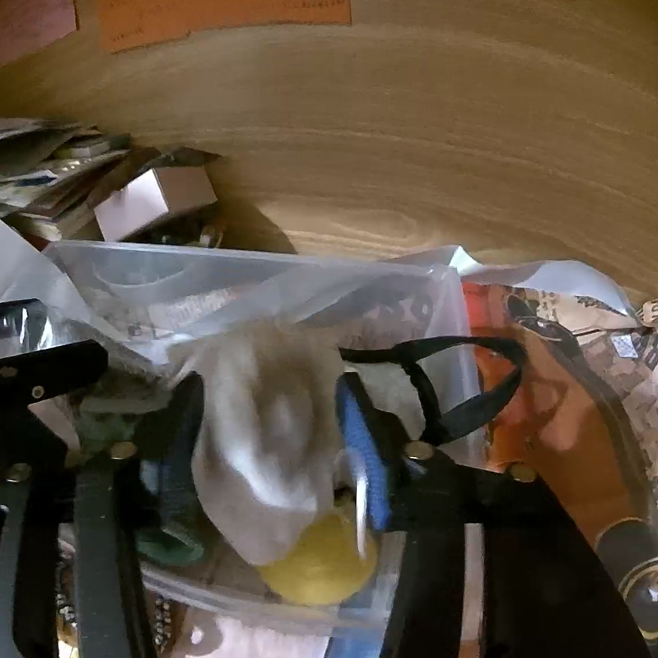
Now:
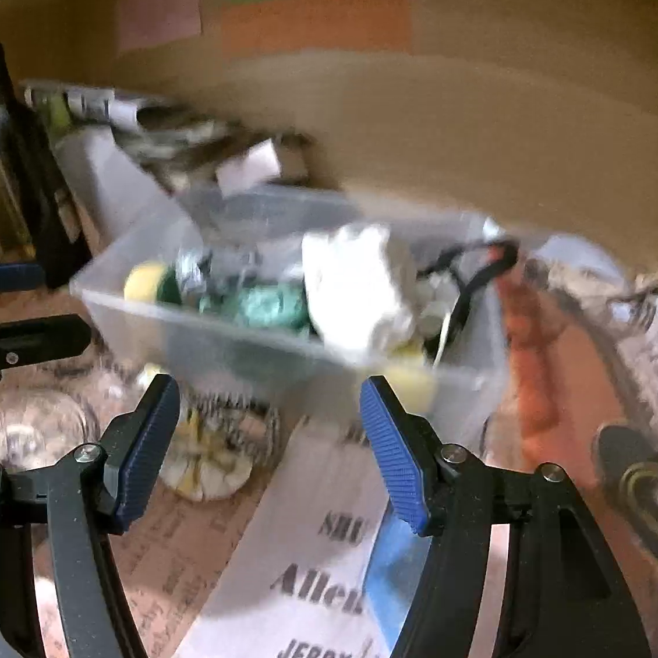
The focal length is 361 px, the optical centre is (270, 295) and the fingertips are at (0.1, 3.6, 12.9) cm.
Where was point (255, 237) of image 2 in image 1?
[146, 301]
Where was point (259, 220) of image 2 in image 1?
[149, 279]
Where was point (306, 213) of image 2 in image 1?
[203, 270]
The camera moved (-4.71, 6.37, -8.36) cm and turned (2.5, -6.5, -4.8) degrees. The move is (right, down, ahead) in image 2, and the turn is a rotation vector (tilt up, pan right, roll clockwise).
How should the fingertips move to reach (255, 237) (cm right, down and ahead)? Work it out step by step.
In image 1: (146, 301)
Lens distortion: small
Without the rotation = (146, 301) rotated by (-2.5, 6.5, 4.8) degrees = (189, 308)
Shift in y = 308 - 237 = 71 px
Pixels from centre = 308 - 295 = 13 px
Depth = (focal length * move down - pixels from centre * move ahead) / shift = (361 * 6.37 - 13 * (-8.36)) / 71 = (2299.57 - (-108.68)) / 71 = 2408.25 / 71 = 33.9 cm
Right of the camera = (x - centre x) * depth / focal length = (255 - 270) * 33.9 / 361 = -1.4 cm
Down from the camera = (y - centre y) * depth / focal length = (237 - 295) * 33.9 / 361 = -5.4 cm
From the fingertips = (right, down, depth) - fingertips = (-1.4, -5.4, 33.9) - (0.1, 3.6, 12.9) = (-1.5, -9.0, 21.0) cm
Would closing now pinch that exact spot? no
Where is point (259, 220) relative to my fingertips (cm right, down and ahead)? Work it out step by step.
In image 1: (149, 279)
Lens distortion: small
Without the rotation = (149, 279) rotated by (-2.5, 6.5, 4.8) degrees = (194, 287)
Shift in y = 287 - 220 = 67 px
Pixels from centre = 287 - 295 = -8 px
Depth = (focal length * move down - pixels from centre * move ahead) / shift = (361 * 6.37 - (-8) * (-8.36)) / 67 = (2299.57 - 66.88) / 67 = 2232.69 / 67 = 33.3 cm
Right of the camera = (x - centre x) * depth / focal length = (259 - 270) * 33.3 / 361 = -1.0 cm
Down from the camera = (y - centre y) * depth / focal length = (220 - 295) * 33.3 / 361 = -6.9 cm
From the fingertips = (right, down, depth) - fingertips = (-1.0, -6.9, 33.3) - (0.1, 3.6, 12.9) = (-1.1, -10.5, 20.4) cm
Would closing now pinch that exact spot? no
